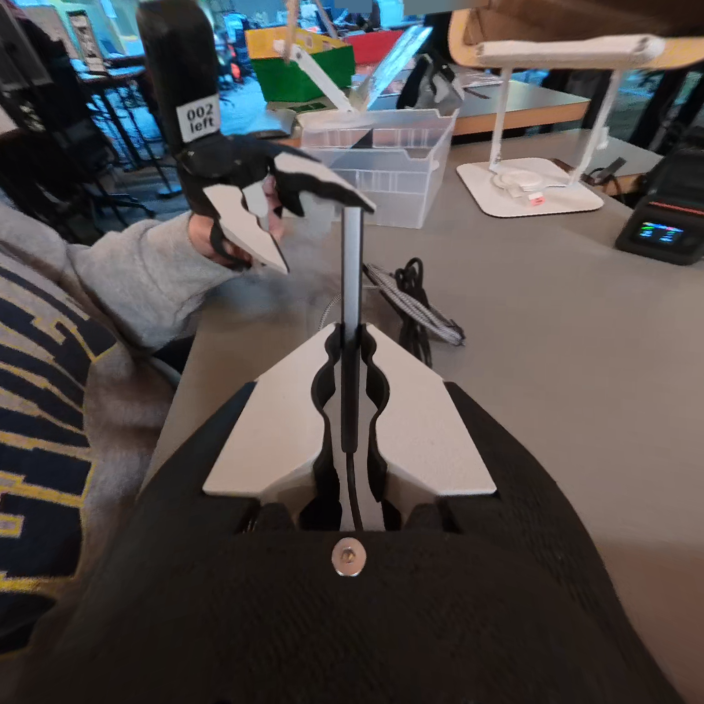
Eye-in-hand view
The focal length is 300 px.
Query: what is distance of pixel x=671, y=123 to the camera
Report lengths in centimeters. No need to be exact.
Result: 164
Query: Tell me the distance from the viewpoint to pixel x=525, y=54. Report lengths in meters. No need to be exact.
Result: 0.38
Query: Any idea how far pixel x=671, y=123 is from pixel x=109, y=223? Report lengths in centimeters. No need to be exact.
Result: 370
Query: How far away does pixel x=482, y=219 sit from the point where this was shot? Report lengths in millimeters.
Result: 433
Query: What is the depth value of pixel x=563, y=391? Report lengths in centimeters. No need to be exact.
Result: 24
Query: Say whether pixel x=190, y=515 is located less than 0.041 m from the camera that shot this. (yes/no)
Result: No.
